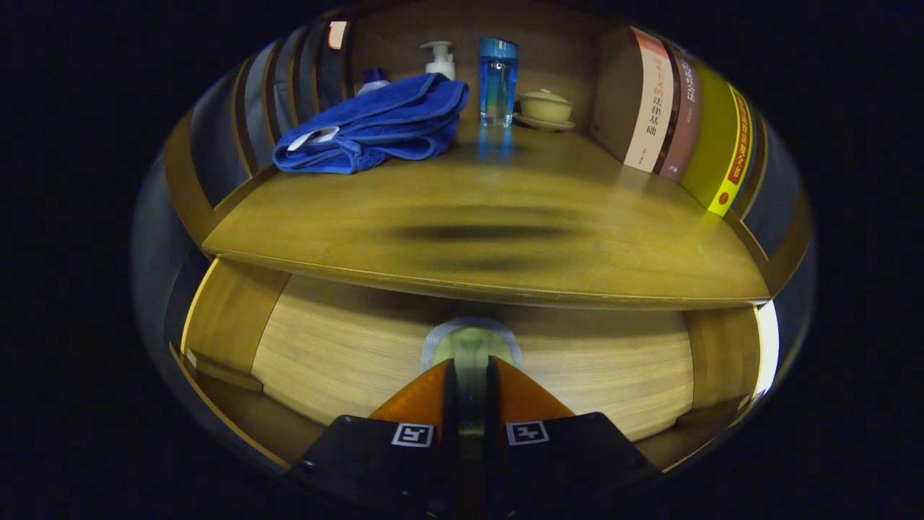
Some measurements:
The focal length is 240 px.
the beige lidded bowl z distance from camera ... 22.2 cm
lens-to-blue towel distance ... 13.8 cm
